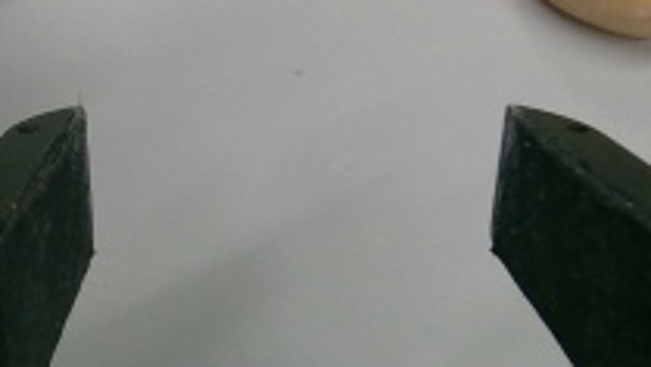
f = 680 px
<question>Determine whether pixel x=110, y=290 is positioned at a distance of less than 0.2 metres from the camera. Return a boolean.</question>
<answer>True</answer>
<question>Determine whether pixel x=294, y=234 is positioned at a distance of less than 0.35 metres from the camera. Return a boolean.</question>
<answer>True</answer>
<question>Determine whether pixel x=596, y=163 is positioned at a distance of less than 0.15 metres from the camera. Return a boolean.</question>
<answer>True</answer>
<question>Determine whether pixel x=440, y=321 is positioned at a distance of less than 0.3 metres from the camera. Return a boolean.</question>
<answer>True</answer>
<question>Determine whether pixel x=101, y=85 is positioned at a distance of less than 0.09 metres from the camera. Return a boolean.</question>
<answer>False</answer>
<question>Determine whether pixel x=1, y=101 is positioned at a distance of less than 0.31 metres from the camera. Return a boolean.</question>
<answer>True</answer>
